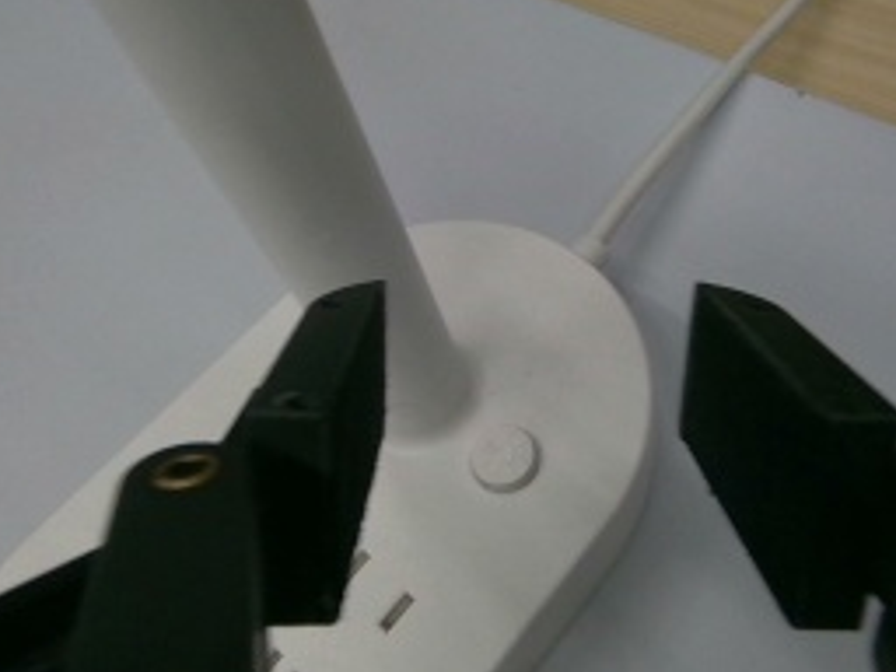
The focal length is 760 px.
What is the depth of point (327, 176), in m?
0.104
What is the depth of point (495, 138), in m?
0.253
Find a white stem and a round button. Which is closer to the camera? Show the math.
White stem: at (246, 110), depth ≈ 9.3 cm
Round button: at (502, 456), depth ≈ 15.6 cm
Comparison: 9.3 < 15.6
Closer to the camera: white stem
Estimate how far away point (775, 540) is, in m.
0.080
